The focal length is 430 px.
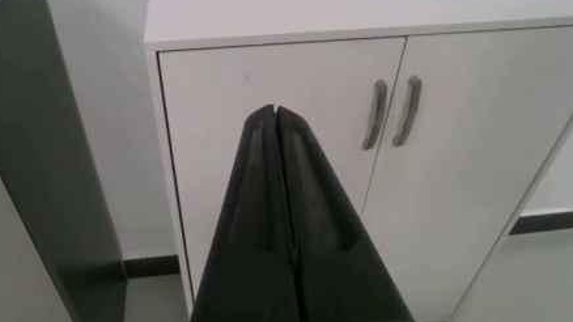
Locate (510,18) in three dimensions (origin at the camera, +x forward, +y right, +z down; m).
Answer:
(0.432, 0.211, -0.136)

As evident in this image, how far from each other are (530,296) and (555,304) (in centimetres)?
5.0

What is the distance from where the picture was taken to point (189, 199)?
0.497m

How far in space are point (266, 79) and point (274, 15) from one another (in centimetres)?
6.2

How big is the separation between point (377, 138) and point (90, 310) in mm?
544

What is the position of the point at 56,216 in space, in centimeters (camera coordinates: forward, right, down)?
(56.9, -31.6, 7.7)

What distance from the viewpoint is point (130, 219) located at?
88.1 centimetres

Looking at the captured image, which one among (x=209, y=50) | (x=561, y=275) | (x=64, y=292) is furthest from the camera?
(x=561, y=275)

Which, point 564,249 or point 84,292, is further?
point 564,249

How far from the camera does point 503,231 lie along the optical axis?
662 millimetres

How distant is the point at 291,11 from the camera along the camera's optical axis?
0.417 meters

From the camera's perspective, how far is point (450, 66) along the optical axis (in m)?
0.449

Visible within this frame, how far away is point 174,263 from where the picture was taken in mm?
985

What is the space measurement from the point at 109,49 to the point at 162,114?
0.956 ft

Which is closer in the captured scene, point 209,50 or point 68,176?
point 209,50

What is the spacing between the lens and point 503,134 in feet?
1.735

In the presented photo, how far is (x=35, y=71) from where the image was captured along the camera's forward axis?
1.670 ft

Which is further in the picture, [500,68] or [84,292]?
[84,292]

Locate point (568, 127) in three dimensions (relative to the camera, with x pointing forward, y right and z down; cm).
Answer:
(54.0, 32.4, -4.0)

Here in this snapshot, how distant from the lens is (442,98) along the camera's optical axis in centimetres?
47.6

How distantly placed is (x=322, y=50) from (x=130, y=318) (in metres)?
0.790

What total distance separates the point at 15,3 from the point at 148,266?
26.43 inches

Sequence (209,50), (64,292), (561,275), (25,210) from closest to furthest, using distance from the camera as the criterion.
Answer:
(209,50), (25,210), (64,292), (561,275)
